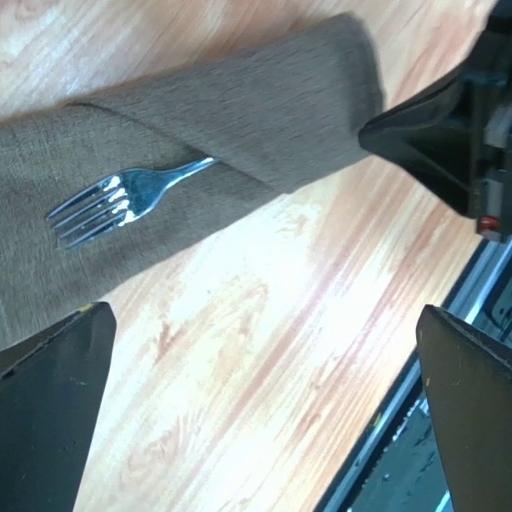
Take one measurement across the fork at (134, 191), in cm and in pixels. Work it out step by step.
Actual size: about 7.5 cm
Edge pixels: (54, 232), (196, 161)
Size in pixels = sqrt((196 - 54)^2 + (232 - 161)^2) = 159 px
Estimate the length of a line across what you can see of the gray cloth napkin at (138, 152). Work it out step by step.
Actual size: about 8.3 cm
Edge pixels: (107, 92), (186, 247)
Size in pixels = sqrt((186 - 107)^2 + (247 - 92)^2) = 174 px
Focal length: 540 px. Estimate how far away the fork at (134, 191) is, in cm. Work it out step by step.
Depth = focal length * actual size / size in pixels = 540 * 7.5 / 159 = 25.5 cm
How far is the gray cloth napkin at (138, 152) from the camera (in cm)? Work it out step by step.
Depth = focal length * actual size / size in pixels = 540 * 8.3 / 174 = 25.8 cm
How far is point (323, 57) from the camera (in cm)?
28.8
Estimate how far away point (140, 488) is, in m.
0.32
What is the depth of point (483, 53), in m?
0.20
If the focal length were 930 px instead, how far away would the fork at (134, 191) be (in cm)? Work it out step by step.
Depth = focal length * actual size / size in pixels = 930 * 7.5 / 159 = 43.9 cm
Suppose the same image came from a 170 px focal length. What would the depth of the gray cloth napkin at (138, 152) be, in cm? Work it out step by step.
Depth = focal length * actual size / size in pixels = 170 * 8.3 / 174 = 8.1 cm
